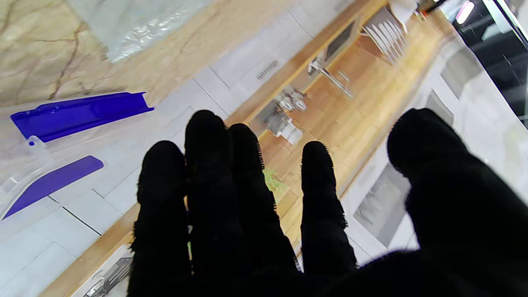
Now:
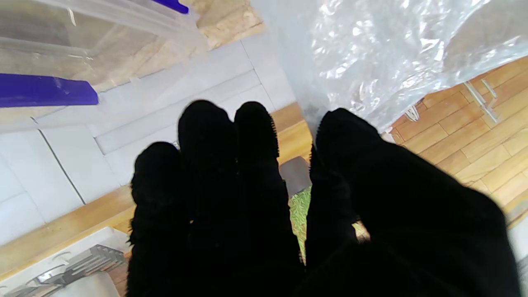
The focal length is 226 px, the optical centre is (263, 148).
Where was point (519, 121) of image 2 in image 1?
[366, 91]
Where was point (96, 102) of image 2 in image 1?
[101, 166]
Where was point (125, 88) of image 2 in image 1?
[104, 148]
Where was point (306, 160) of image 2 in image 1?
hidden
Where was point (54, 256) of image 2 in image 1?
[92, 277]
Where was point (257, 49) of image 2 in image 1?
[188, 92]
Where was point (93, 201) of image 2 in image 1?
[107, 231]
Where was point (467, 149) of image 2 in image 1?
[339, 118]
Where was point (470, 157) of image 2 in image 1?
[342, 122]
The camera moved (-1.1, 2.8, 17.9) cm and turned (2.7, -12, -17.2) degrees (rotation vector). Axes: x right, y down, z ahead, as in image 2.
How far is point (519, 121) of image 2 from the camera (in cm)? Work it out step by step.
Match in image 1: (366, 91)
Lens distortion: too large to triangulate
Depth by eye: about 41.2 cm
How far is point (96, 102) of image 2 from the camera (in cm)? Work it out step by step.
Match in image 1: (101, 166)
Lens distortion: small
With the camera's turn undone = (101, 166) rotated by (-2.7, 12, 17.2) degrees = (164, 137)
Parallax in x = 164 - 96 = 68 px
Pixels from centre = 164 - 263 = -99 px
Depth = (focal length * move right - pixels from centre * move ahead) / parallax = (226 * (-1.1) - (-99) * 17.9) / 68 = (-248.6 - (-1772.1)) / 68 = 1523.5 / 68 = 22.4 cm
